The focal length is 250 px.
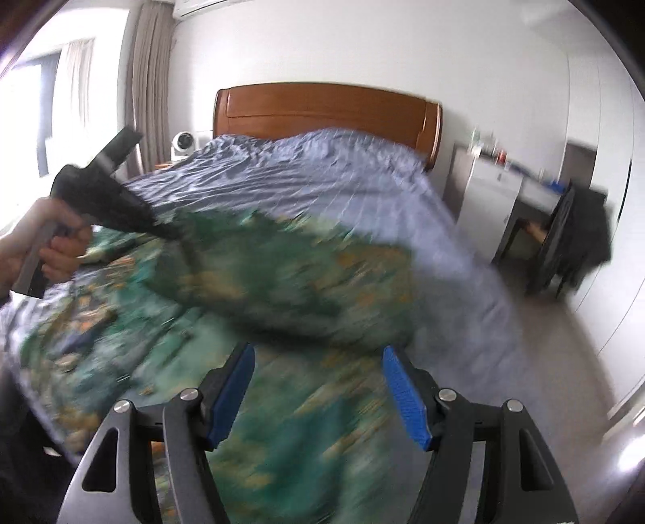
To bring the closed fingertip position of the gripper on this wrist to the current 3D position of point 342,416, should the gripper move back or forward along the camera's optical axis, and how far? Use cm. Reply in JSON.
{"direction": "forward", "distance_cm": 7.1}

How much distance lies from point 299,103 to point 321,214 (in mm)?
1473

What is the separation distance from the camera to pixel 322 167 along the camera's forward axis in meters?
1.224

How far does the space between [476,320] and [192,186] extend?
101.0 centimetres

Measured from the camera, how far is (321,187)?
0.910 m

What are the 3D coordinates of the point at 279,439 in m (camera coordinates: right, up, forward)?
(-0.032, -0.139, 0.180)

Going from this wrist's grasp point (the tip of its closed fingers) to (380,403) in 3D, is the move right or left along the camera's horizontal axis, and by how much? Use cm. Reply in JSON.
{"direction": "right", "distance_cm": 6.0}

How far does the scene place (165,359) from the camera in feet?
0.753

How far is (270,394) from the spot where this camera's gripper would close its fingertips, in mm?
119

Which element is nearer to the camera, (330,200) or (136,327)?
(136,327)

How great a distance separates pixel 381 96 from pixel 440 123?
47.9cm

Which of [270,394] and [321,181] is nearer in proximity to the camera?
[270,394]

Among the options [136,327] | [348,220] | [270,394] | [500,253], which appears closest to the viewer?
[270,394]

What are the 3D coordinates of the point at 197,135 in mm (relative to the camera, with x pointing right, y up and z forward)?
(-1179, 1420, 1952)

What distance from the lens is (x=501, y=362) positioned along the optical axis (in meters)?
0.278

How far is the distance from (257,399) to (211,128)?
97.29 inches

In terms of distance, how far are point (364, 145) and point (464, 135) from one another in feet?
3.136

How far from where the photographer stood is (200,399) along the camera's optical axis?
69 millimetres

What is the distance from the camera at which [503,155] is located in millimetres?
1323

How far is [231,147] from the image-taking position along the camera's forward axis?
1.454 metres

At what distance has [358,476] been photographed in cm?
15.3

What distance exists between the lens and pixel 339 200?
77.1 cm

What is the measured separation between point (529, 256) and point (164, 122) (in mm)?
3920

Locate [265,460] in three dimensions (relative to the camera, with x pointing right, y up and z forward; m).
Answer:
(-0.043, -0.152, 0.164)

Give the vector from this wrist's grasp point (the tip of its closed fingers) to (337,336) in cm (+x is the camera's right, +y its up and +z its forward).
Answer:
(2.2, -2.7, 14.2)

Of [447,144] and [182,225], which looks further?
[447,144]

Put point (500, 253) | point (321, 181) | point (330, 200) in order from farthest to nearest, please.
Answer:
point (500, 253), point (321, 181), point (330, 200)
